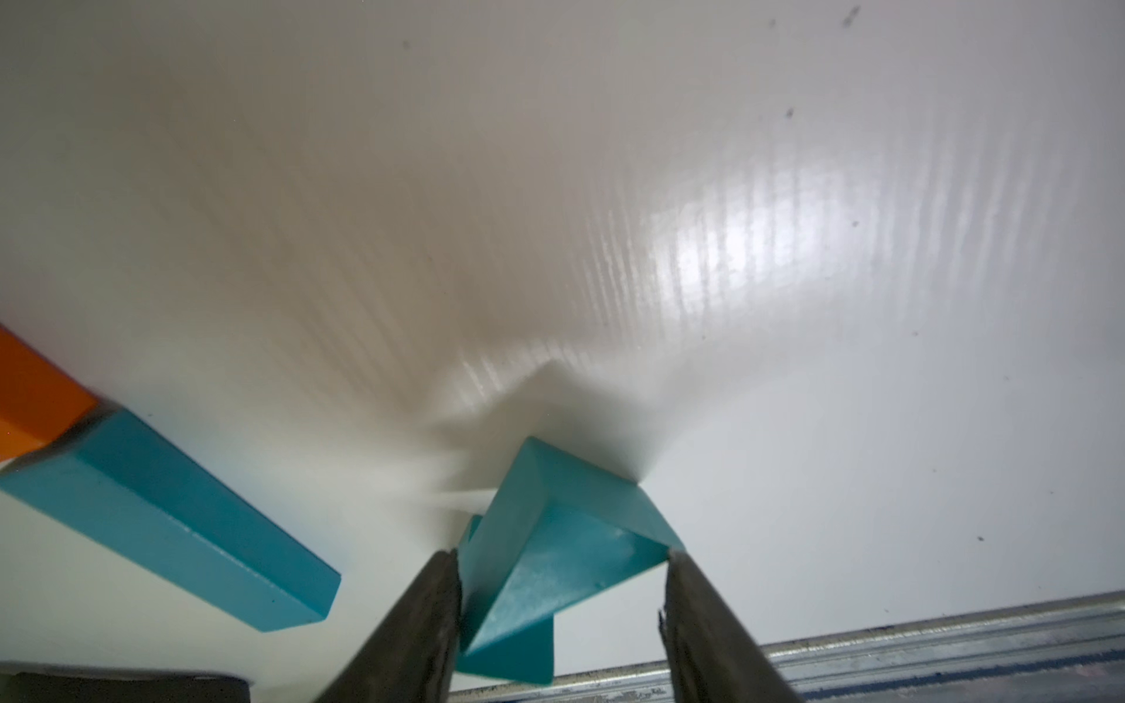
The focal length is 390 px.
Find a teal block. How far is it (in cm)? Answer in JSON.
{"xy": [115, 481], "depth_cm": 9.7}
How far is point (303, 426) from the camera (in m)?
0.106
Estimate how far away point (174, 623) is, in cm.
17.3
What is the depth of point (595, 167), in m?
0.071
